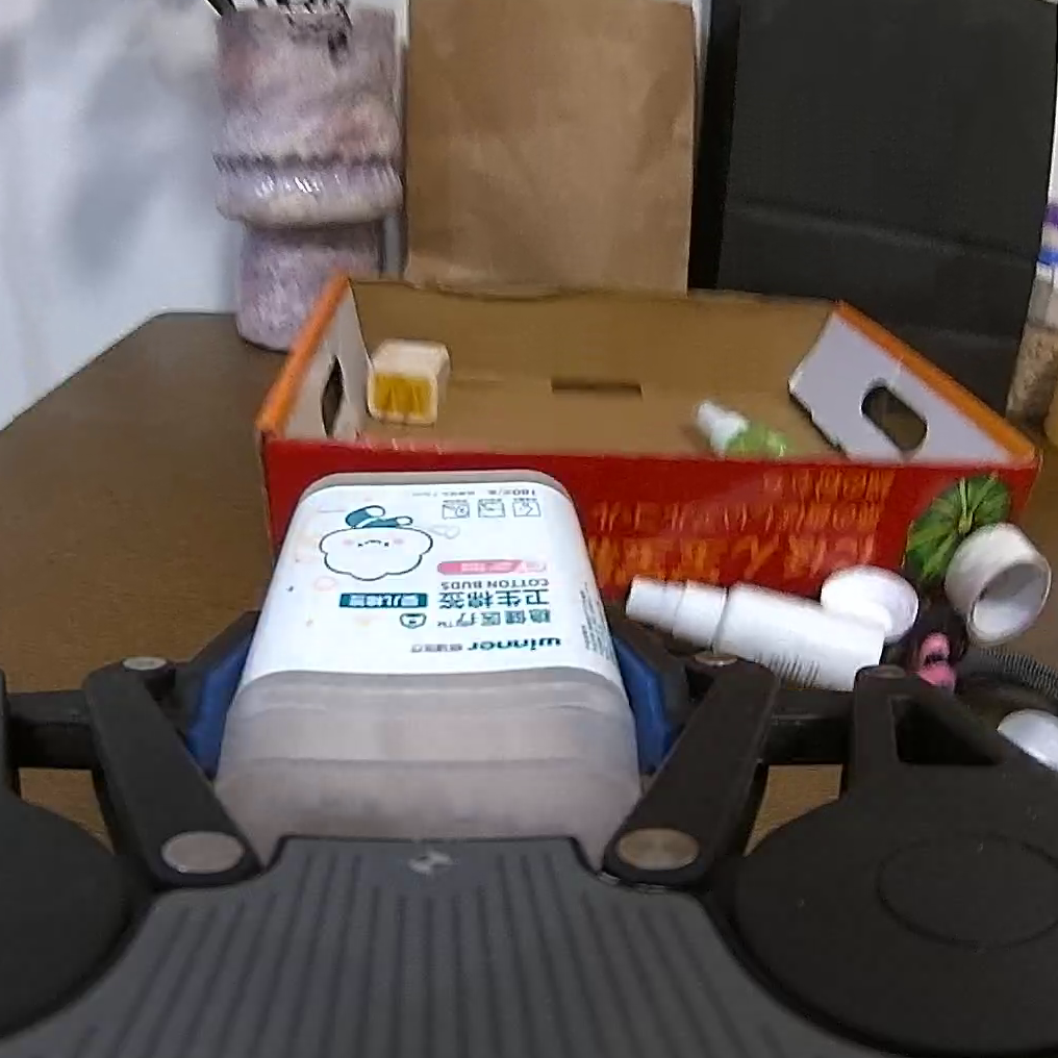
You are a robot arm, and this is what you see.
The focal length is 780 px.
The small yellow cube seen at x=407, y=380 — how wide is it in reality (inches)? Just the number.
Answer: 1.7
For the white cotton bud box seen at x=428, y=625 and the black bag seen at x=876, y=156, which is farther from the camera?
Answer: black bag
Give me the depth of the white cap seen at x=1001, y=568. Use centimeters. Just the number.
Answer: 25.0
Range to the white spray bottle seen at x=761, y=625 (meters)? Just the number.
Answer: 0.249
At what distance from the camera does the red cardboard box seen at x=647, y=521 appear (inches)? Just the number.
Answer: 10.8
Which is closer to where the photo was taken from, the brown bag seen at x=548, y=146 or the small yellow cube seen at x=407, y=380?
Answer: small yellow cube
